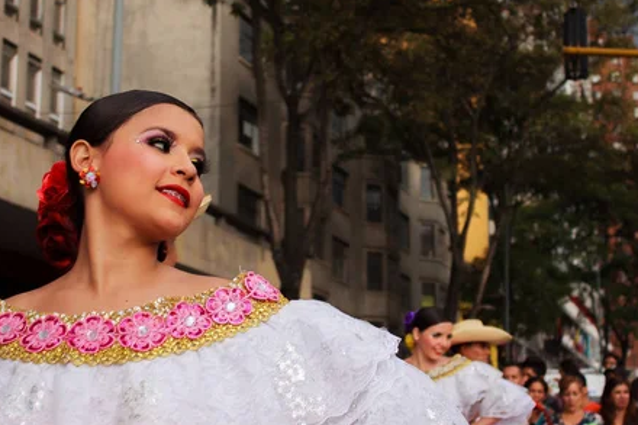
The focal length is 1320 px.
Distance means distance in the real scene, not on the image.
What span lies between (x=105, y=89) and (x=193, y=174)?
96.5 feet

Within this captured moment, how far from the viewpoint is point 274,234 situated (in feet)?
74.1

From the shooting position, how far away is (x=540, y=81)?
97.6ft

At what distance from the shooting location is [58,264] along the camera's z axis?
3.60m

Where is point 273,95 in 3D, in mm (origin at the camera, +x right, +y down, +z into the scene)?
(-1333, -3429, 38560)

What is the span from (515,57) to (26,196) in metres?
12.3

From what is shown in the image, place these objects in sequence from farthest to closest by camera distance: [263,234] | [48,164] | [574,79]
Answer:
[263,234]
[48,164]
[574,79]

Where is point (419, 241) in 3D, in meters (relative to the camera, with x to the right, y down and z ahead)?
(4.38, 1.26, 57.21)

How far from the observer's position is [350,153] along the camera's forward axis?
33.9 meters

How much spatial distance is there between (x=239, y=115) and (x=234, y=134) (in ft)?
2.79

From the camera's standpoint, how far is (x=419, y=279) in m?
56.8

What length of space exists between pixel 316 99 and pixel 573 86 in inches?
935

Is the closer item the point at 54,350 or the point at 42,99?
the point at 54,350

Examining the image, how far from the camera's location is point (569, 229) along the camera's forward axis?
45876 mm

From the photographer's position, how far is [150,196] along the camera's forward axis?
3232 mm

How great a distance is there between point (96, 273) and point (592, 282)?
47.2 meters

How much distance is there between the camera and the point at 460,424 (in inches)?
124

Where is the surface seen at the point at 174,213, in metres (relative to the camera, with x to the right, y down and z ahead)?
(-0.35, 0.00, 3.23)

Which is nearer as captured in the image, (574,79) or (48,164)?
(574,79)

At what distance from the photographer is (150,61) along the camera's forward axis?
34.9 m

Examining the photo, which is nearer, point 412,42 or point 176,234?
point 176,234

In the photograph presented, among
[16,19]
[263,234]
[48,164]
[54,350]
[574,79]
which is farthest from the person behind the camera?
[263,234]

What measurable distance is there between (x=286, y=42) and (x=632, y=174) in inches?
755
